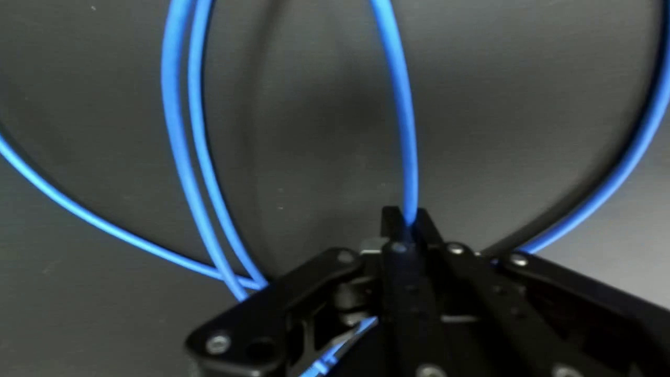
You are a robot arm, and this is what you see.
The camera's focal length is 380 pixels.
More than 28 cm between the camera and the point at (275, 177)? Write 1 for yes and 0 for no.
0
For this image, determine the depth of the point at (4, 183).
Approx. 24.1 cm.
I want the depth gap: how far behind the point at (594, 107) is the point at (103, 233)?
Approx. 8.1 cm.
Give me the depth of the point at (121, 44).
Approx. 18.5 cm.
